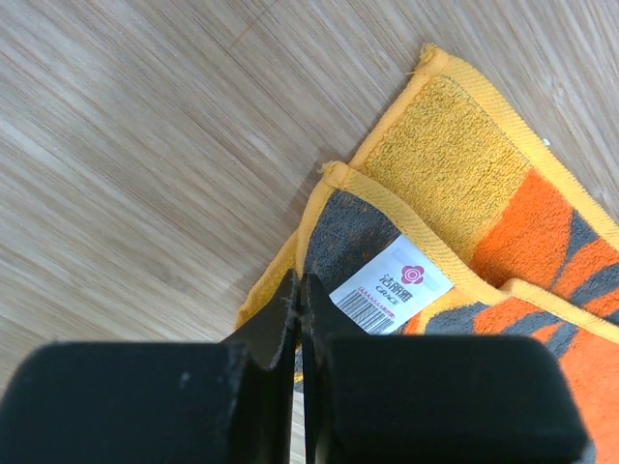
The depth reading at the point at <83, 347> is 0.034 m.
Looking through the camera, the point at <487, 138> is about 0.146 m away.
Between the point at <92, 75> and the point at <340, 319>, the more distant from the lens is the point at <92, 75>.
